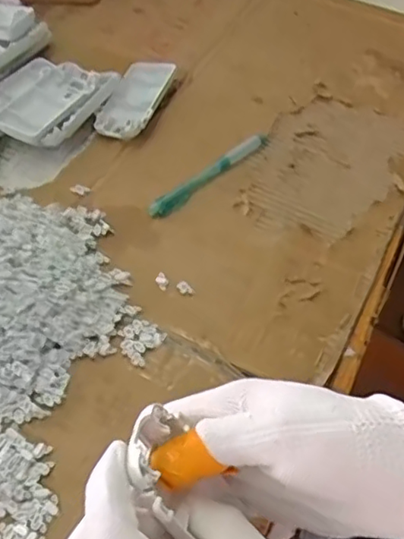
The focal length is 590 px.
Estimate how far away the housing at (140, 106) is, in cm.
53.1
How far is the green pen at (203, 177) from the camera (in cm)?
49.2
